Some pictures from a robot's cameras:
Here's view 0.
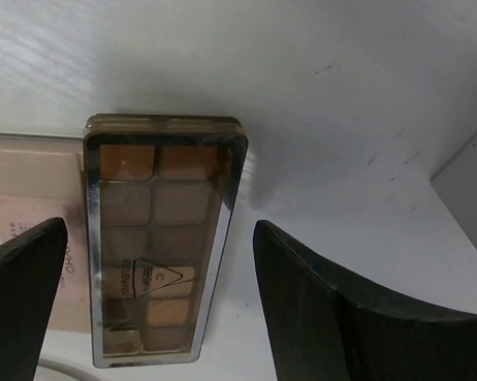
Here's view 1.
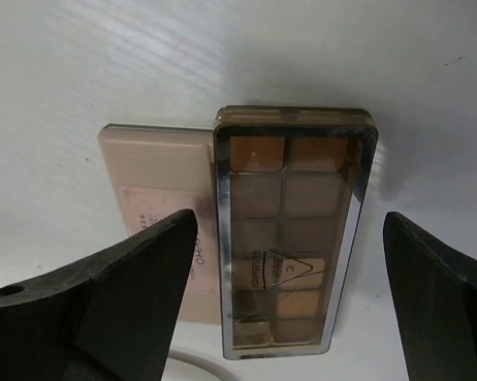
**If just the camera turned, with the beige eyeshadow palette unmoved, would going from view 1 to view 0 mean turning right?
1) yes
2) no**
1)

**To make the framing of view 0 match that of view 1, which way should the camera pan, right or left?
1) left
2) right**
1)

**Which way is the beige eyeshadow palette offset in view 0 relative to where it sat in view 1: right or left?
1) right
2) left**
2)

